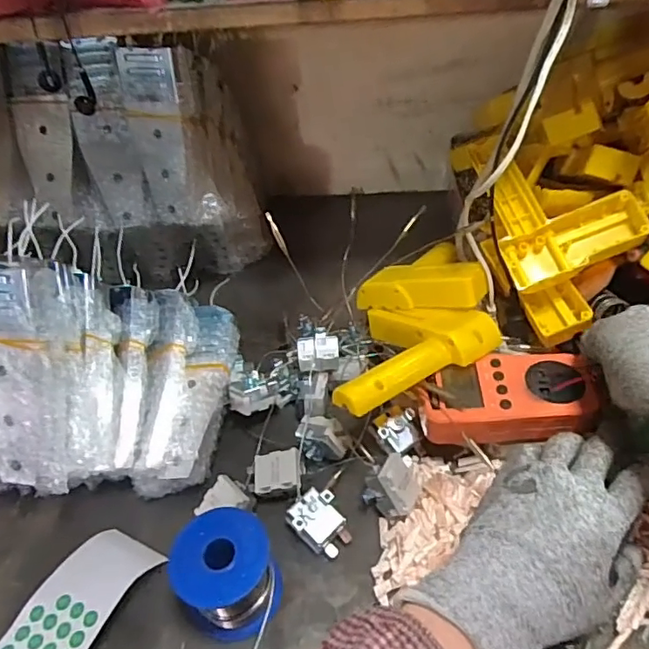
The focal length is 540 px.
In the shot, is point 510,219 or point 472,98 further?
point 472,98

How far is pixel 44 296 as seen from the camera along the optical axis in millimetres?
355

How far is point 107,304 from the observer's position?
1.543 feet

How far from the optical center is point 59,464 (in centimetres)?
39.3

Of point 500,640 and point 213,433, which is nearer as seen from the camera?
point 500,640

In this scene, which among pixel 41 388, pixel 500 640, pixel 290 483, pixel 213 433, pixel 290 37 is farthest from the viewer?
pixel 290 37

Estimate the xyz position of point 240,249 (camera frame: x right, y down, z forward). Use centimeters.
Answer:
(-9.9, -8.7, 63.8)

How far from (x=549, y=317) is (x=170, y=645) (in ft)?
1.265

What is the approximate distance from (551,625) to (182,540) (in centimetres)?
22.3

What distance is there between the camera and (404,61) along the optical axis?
2.034ft

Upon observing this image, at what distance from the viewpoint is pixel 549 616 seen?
28.8cm

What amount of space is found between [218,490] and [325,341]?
0.494 ft

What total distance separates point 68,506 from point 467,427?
326mm

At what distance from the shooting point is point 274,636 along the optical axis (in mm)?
363

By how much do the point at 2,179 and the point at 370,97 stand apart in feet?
1.369

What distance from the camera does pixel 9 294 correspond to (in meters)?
0.349

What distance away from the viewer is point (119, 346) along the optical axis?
0.470 m

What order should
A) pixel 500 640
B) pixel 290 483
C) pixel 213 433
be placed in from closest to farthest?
pixel 500 640, pixel 290 483, pixel 213 433

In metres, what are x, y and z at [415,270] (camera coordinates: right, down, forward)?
(0.082, -0.048, 0.490)

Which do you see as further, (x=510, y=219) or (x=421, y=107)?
(x=421, y=107)

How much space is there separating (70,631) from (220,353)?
234 mm

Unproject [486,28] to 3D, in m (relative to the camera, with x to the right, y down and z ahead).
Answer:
(0.177, -0.323, 0.594)

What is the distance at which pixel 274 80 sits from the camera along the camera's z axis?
65.1 centimetres
